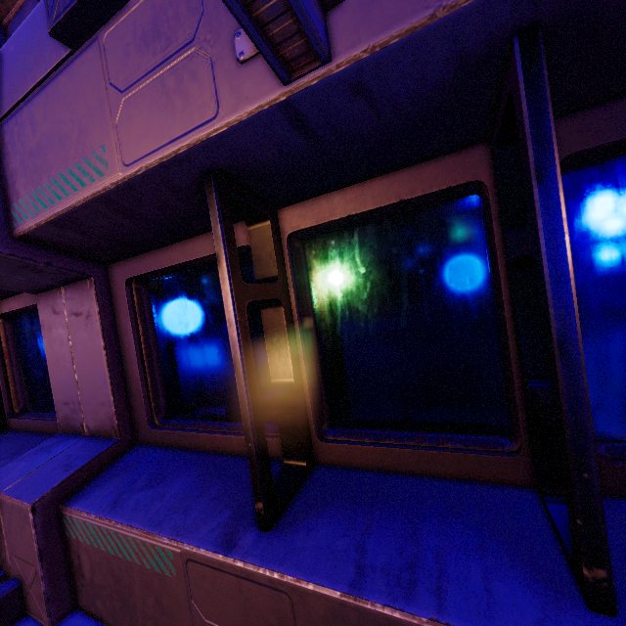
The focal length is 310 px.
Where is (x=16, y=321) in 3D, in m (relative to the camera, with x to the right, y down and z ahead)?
(-3.35, 0.09, 3.53)

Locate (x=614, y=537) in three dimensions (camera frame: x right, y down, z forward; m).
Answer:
(0.99, 0.74, 1.03)

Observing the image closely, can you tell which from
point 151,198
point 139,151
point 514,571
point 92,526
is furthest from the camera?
point 92,526

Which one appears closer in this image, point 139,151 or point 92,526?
point 139,151

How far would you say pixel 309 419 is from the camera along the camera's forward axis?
170 centimetres

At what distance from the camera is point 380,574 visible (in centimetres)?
111

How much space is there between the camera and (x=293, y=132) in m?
1.15

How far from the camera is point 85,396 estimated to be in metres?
2.46

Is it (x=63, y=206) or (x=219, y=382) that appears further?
(x=219, y=382)

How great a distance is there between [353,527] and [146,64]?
2.08m

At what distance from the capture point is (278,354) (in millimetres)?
1664

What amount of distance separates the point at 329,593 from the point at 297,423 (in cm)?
69

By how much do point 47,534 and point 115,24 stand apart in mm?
2727

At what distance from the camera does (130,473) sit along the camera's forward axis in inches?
81.4

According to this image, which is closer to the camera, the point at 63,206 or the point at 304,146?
the point at 304,146

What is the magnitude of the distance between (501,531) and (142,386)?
2308mm

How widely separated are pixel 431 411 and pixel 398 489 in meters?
0.40

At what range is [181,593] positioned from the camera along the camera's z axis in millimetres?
1472

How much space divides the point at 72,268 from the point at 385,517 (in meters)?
2.45

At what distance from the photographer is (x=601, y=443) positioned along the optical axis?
1.24 meters

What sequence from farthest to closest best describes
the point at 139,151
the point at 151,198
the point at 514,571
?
the point at 151,198 > the point at 139,151 > the point at 514,571

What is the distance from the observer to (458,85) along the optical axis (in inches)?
38.8

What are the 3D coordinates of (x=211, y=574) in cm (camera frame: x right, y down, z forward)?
(-44, 114, 136)
